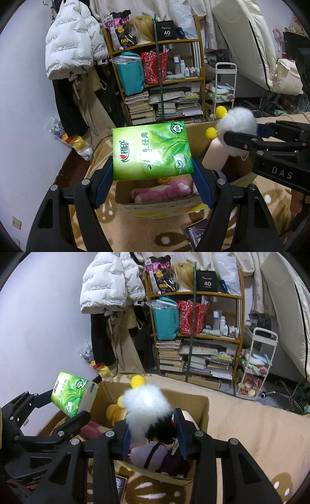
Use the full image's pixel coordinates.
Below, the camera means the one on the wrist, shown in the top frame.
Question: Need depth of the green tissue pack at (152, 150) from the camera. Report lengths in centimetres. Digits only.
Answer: 10

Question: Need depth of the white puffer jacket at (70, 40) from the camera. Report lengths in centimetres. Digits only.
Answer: 38

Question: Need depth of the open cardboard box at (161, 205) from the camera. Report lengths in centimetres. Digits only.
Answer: 13

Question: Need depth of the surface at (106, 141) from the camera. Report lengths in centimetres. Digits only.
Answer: 45

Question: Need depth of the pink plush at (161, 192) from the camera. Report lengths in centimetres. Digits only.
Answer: 18

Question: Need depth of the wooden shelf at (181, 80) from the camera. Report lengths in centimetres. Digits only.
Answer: 86

